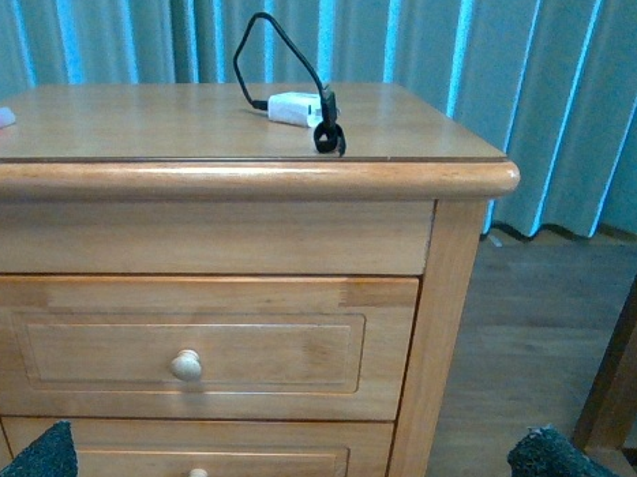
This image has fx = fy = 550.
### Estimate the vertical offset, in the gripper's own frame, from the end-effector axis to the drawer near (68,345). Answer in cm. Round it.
18 cm down

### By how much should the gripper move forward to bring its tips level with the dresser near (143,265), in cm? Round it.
31 cm

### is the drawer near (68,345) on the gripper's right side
no

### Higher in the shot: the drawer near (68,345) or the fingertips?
the drawer near (68,345)

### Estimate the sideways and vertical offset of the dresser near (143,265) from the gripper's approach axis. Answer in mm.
87 mm to the left, 105 mm down

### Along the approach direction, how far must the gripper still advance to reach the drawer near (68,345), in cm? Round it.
31 cm

